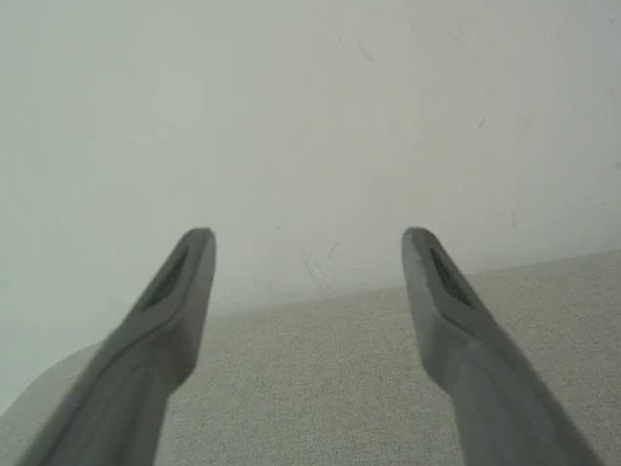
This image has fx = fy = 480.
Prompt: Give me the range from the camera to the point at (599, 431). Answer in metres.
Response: It's about 0.258 m away.

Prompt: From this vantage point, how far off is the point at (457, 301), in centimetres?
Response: Approximately 8.7 cm.

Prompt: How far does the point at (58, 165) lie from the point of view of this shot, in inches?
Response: Roughly 23.9 in.

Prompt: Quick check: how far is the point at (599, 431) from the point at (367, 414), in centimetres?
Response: Estimated: 13.1 cm.

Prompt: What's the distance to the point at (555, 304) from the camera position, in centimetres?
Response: 36.3 cm.

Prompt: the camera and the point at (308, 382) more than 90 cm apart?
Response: No

